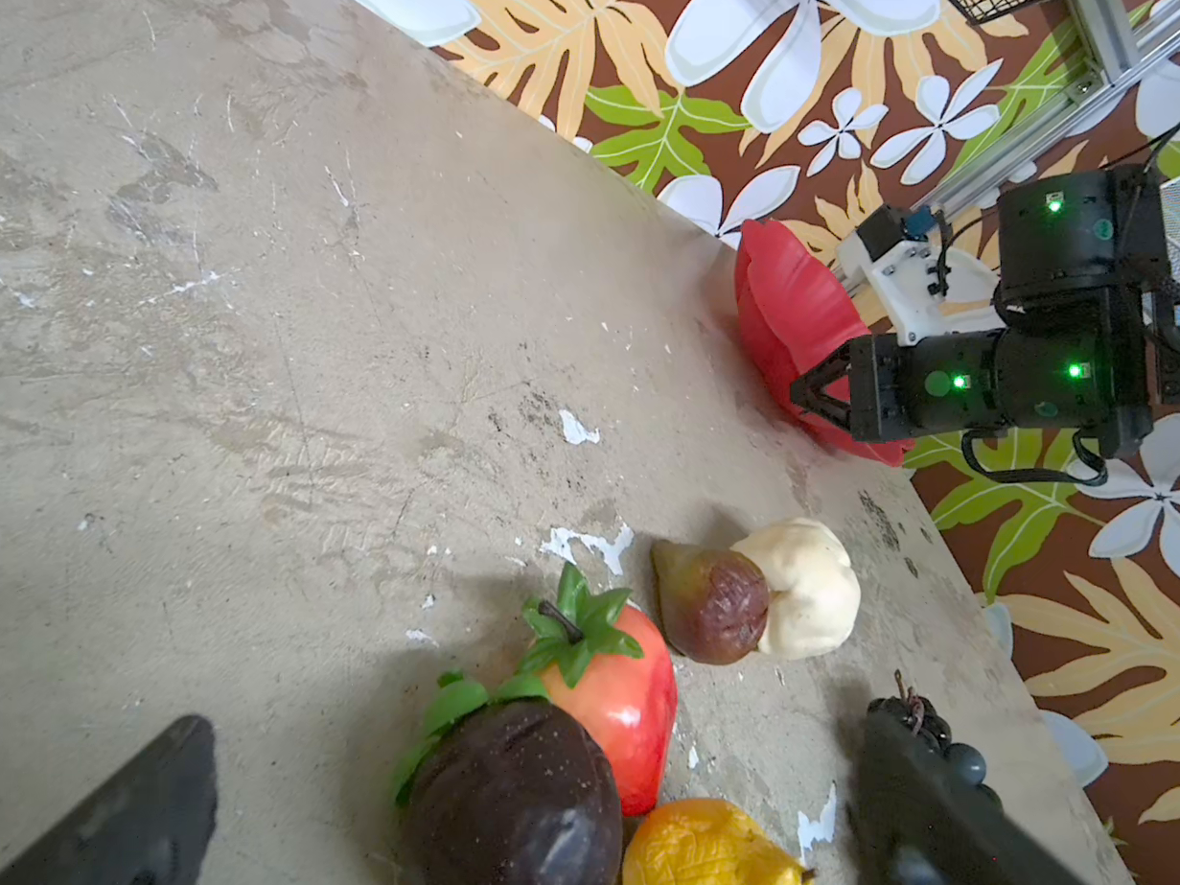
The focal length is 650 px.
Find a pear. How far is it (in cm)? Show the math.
Pixel: (713, 587)
Edge pixels: (658, 598), (768, 614)
Span in pixels = sqrt((768 - 658)^2 + (614 - 598)^2) = 111 px
True span: about 5.0 cm
Depth = focal length * true span / span in pixels = 650 * 5.0 / 111 = 29.3 cm
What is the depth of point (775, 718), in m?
0.334
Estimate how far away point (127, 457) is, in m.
0.197
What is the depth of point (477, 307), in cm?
35.8
